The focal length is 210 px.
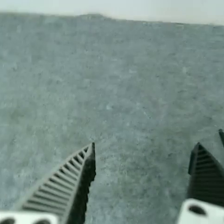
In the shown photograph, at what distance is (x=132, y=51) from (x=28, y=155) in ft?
0.611

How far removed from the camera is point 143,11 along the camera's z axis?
33.0 centimetres

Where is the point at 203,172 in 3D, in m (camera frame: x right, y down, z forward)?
(0.042, 0.028, 0.095)

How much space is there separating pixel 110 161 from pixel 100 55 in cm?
14.7

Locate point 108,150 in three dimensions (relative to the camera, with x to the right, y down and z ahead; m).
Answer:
(-0.003, 0.040, 0.220)

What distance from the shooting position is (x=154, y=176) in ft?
0.684

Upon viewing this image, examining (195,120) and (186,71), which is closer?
(195,120)

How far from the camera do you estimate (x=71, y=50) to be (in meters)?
0.291

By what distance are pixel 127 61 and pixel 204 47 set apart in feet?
0.378

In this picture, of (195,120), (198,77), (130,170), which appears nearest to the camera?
(130,170)

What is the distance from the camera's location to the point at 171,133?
0.759ft

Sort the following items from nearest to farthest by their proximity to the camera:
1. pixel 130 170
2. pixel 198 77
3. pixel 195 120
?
1. pixel 130 170
2. pixel 195 120
3. pixel 198 77

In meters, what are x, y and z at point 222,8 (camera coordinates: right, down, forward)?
(0.167, -0.157, 0.316)

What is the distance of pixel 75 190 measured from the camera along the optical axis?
87mm

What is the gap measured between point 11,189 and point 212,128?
0.715ft

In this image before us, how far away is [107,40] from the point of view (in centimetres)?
30.2

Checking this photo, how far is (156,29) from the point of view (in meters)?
0.315

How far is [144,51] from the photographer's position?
0.293 meters

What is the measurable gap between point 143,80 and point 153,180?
0.124 meters

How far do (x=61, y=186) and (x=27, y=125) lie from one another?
16.0cm

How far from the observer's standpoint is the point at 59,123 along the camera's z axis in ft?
0.767

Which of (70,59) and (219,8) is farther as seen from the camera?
(219,8)

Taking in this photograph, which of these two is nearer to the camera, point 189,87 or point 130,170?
point 130,170
